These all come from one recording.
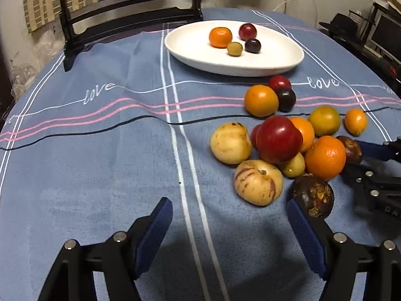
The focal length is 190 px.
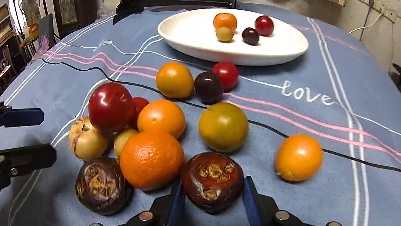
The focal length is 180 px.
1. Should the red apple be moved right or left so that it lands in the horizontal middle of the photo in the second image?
right
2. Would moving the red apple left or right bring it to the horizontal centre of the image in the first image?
left
